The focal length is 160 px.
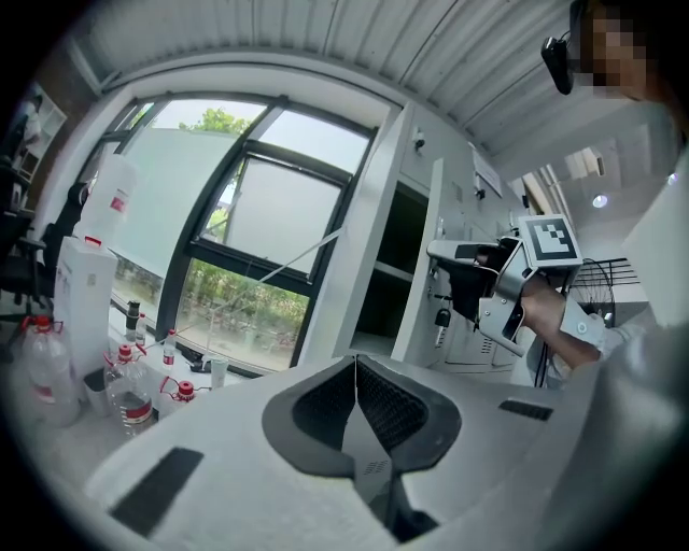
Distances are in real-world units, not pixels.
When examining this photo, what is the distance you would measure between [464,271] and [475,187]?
1.749ft

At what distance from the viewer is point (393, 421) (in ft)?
0.216

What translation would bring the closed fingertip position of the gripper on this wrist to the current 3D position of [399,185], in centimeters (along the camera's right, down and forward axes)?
(12.4, -29.7, 28.2)

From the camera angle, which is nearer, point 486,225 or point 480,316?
point 480,316

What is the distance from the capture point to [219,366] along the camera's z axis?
24.15 inches

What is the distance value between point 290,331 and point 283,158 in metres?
1.253

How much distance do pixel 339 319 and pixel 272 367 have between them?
98.4 cm

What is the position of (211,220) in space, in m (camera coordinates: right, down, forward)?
(-0.941, -0.387, 0.879)

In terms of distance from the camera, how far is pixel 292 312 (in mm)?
1035

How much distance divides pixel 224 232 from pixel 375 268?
1.060 m

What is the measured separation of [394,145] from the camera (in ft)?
1.344

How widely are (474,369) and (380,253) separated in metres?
0.595

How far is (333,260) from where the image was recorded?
0.948m

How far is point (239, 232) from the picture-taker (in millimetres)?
936

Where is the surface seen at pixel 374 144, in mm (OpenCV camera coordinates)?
(190, -1064, 1095)

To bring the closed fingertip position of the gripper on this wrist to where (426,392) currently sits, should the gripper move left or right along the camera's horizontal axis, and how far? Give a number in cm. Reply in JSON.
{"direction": "right", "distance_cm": 2.6}

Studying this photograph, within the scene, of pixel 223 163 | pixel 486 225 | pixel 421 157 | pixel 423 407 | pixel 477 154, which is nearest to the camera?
pixel 423 407

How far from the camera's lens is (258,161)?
39.13 inches

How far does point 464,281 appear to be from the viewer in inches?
8.20

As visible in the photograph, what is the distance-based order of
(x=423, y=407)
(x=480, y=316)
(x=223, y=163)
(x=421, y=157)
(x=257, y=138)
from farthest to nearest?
(x=257, y=138), (x=223, y=163), (x=421, y=157), (x=480, y=316), (x=423, y=407)

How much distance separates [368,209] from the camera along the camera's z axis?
0.440 m

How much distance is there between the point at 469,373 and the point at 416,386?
552 millimetres

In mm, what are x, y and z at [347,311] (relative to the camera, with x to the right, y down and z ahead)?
(-6, 69, 317)

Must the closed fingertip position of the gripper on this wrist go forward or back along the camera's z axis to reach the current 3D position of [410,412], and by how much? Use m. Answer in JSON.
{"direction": "back", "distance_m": 0.053}

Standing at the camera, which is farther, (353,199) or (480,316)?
(353,199)

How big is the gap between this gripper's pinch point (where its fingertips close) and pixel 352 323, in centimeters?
20.9

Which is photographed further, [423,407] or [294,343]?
[294,343]
